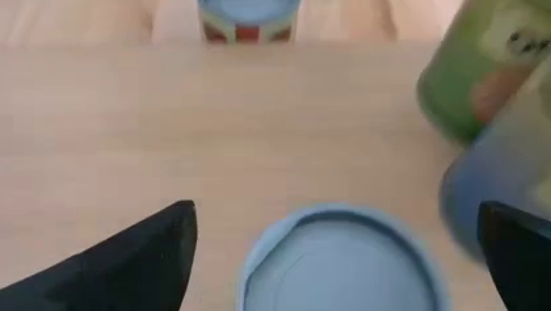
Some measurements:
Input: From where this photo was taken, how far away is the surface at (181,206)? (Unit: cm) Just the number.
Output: 10.2
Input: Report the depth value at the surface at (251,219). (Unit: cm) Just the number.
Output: 19.7
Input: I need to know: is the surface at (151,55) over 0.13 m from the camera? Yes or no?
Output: Yes
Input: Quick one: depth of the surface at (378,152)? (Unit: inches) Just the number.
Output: 8.7
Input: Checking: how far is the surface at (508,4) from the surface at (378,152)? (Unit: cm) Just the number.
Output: 9.3
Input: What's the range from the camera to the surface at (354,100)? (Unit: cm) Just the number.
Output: 23.7
